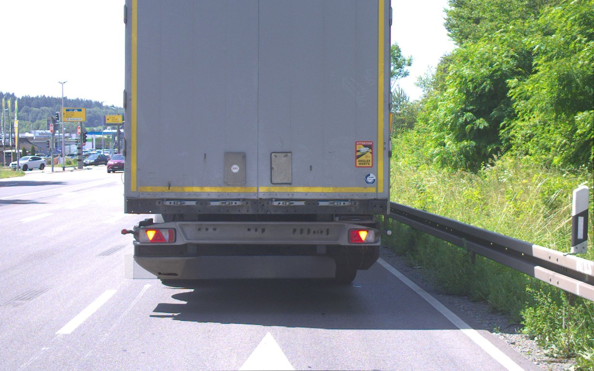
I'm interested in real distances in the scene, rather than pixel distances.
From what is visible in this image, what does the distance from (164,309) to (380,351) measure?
2779mm

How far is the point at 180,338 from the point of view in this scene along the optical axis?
30.1 feet

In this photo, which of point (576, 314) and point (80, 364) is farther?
point (576, 314)

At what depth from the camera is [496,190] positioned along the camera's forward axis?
24330mm

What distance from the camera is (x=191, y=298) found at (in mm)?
11740

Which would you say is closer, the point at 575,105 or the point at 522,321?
the point at 522,321

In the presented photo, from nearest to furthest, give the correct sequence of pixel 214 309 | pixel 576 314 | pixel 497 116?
pixel 576 314 → pixel 214 309 → pixel 497 116

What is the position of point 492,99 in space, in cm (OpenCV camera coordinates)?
(577, -240, 3092)

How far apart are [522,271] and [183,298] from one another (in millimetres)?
3761

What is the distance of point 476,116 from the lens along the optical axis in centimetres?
3090

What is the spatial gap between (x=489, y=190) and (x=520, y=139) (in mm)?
6157

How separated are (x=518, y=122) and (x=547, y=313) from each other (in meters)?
21.1

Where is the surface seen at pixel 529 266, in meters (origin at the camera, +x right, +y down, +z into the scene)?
(2.23, 0.80, 10.07)

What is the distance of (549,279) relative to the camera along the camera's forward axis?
9.31 meters

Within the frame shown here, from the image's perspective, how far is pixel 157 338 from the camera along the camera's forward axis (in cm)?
917

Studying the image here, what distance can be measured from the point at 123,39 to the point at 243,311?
2954mm

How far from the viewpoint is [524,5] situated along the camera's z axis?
3979 centimetres

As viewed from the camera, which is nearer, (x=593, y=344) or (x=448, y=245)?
(x=593, y=344)

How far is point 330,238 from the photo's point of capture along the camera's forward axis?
406 inches

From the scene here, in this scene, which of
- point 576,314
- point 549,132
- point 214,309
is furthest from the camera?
point 549,132

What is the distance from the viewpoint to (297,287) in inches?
506

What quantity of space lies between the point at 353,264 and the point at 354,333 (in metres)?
0.78

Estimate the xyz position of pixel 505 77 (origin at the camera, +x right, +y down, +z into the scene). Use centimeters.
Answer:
(603, -295, 3030)
